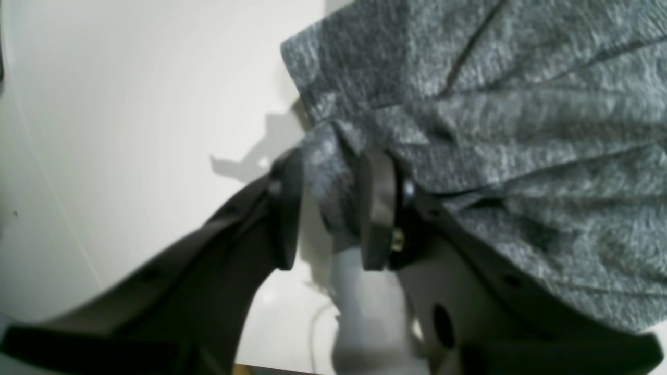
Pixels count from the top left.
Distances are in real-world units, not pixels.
**How far off is the spot at pixel (106, 162) from the spot at pixel (152, 35)?**
135 millimeters

**From the camera, how far is the spot at pixel (124, 67)?**
197 millimeters

**What distance is there between the spot at pixel (124, 67) and the spot at pixel (24, 269)?**
371 millimeters

**What depth would a depth sensor at the camera report for the spot at pixel (90, 26)?**
196 millimeters

**Let me know whether the spot at pixel (24, 269) is farther from the camera than 200 millimeters.**
Yes

**How far is the spot at pixel (106, 162) from me, looking through this camera?**
247 millimeters

